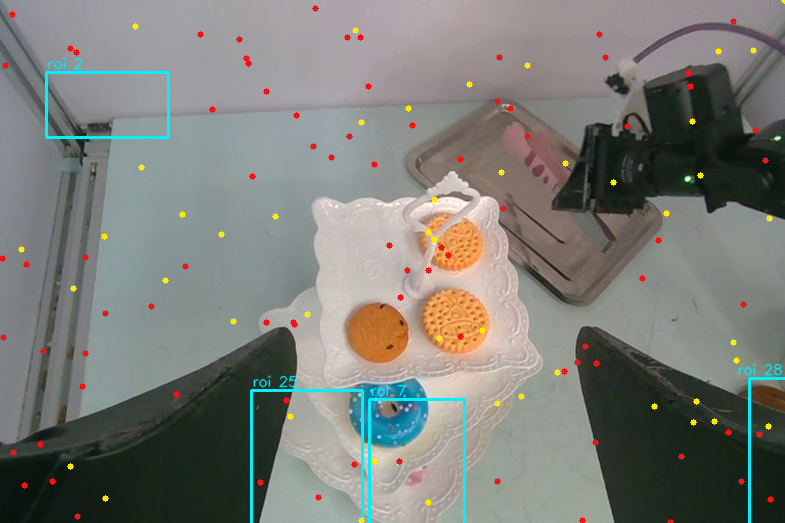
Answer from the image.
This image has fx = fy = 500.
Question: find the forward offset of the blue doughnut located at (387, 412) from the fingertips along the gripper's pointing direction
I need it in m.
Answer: 0.104 m

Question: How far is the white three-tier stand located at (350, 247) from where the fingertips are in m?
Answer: 0.232 m

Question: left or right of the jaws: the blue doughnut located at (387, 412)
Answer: left

